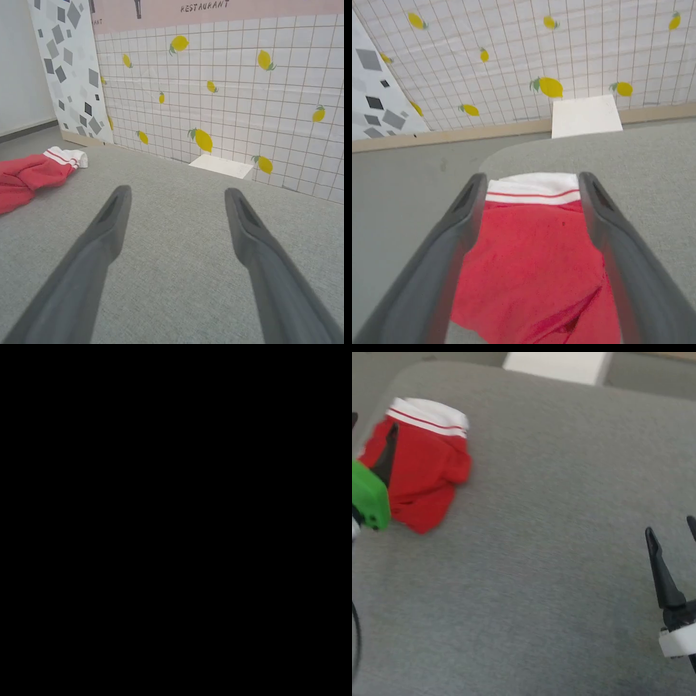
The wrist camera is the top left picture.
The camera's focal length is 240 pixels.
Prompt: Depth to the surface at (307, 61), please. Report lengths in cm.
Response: 64.3 cm

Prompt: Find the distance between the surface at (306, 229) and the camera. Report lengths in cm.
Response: 26.8 cm

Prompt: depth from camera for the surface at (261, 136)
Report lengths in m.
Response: 0.805 m

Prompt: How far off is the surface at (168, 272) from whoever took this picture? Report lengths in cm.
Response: 21.9 cm

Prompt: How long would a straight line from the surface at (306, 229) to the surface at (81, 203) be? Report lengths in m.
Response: 0.287 m

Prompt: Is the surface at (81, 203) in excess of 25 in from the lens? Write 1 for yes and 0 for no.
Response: 0

